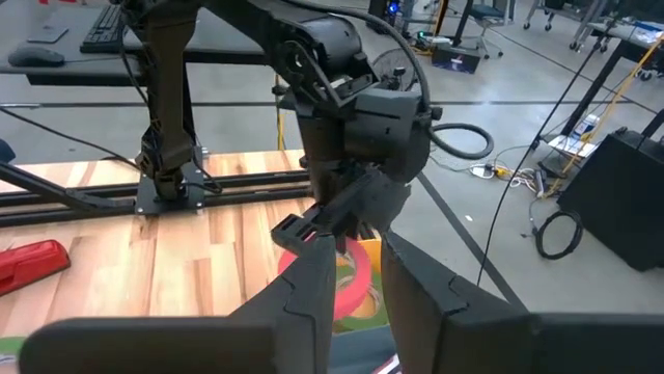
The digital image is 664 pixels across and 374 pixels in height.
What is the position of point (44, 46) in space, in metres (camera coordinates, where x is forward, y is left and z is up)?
(0.999, 0.853, 0.428)

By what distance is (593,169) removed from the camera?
79.38 inches

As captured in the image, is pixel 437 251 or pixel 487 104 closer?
pixel 437 251

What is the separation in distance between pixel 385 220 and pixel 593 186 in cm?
228.7

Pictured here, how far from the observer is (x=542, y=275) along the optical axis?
5.910ft

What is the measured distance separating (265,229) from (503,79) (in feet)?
14.274

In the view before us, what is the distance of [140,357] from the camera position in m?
0.036

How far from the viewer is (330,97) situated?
29.6 centimetres

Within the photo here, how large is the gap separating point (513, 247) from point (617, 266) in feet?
2.034

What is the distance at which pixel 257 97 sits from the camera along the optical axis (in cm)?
296.2

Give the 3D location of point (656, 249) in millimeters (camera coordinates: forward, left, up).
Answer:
(1824, -1790, -330)

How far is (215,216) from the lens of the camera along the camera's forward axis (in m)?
0.682

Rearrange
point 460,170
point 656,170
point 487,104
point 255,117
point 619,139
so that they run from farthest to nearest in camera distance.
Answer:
point 487,104, point 255,117, point 460,170, point 619,139, point 656,170

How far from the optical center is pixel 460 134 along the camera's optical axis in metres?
2.889

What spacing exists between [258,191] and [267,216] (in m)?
0.069

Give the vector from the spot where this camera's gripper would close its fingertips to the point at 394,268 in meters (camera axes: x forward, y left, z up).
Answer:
(-0.019, -0.007, -0.003)

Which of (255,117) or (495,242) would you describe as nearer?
(495,242)

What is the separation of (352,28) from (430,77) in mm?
3866

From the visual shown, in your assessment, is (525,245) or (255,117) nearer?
(525,245)

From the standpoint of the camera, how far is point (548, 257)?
1873mm

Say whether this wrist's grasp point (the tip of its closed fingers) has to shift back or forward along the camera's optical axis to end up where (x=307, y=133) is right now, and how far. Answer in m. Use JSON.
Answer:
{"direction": "forward", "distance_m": 0.229}

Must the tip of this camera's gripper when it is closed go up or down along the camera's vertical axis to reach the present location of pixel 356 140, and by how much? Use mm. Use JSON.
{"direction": "up", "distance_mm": 63}

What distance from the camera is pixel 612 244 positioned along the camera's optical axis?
2008 millimetres

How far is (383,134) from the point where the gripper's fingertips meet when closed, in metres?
0.198

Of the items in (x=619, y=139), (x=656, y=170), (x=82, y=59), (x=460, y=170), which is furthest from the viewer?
(x=460, y=170)

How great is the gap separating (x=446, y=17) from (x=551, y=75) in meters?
1.701

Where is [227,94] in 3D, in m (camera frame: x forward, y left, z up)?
(2.922, 0.882, 0.829)
